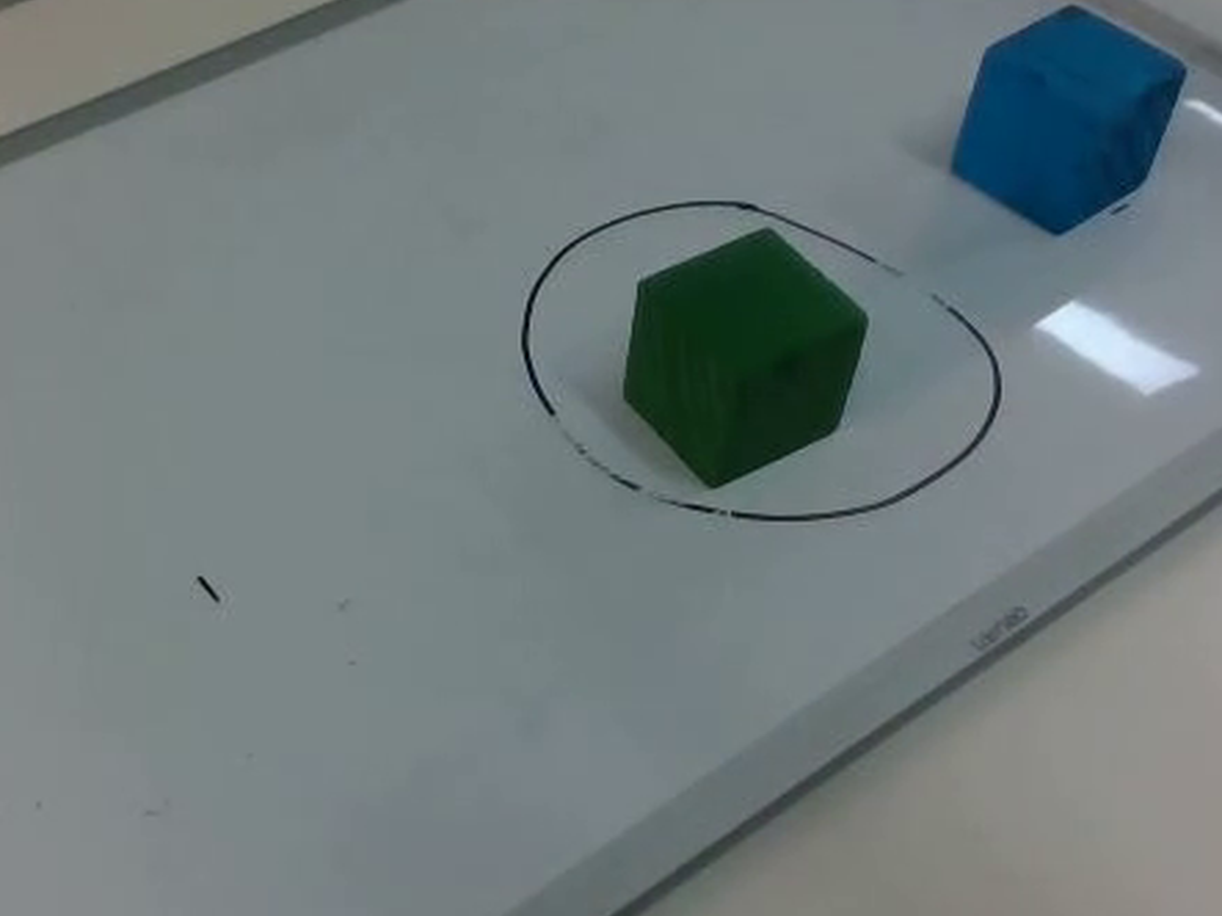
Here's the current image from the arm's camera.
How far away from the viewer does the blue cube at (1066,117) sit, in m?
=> I'd say 0.567 m.
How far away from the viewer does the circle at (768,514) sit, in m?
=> I'd say 0.513 m.
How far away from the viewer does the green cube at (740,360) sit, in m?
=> I'd say 0.484 m.
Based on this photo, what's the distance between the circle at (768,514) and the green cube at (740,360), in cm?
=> It comes to 5.3 cm.
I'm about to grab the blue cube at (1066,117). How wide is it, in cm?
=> Looks like 7.0 cm.
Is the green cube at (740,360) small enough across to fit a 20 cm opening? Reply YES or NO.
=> YES
